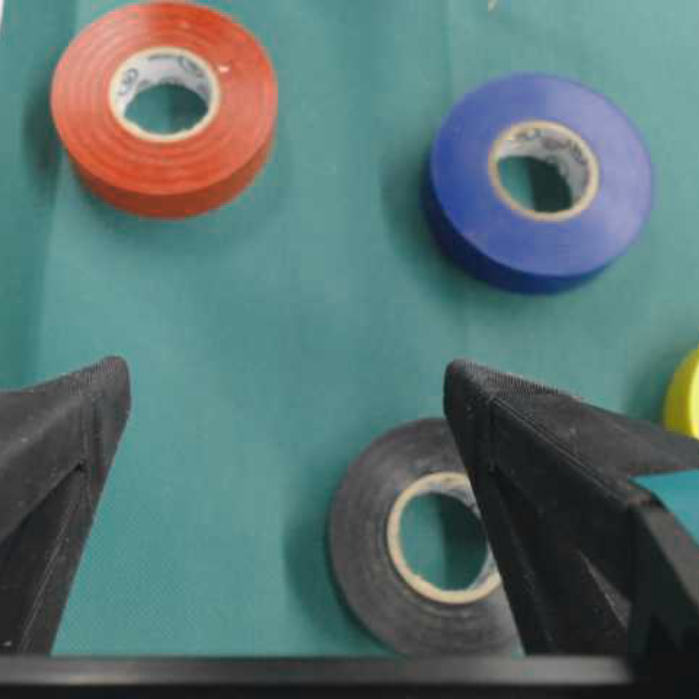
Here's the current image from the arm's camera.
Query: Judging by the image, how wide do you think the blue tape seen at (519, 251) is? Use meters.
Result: Approx. 0.07 meters.
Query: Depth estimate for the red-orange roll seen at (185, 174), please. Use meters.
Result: Approx. 0.30 meters.
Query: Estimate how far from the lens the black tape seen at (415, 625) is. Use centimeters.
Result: Approx. 26 centimeters.
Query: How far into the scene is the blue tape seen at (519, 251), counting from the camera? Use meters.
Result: Approx. 0.29 meters.
